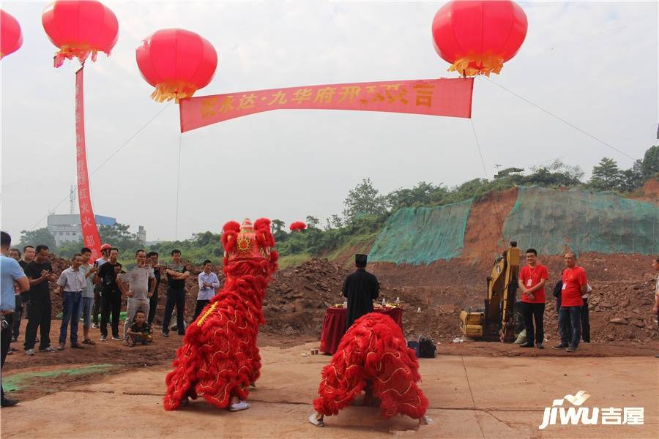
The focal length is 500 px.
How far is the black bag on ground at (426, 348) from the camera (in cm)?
759.0
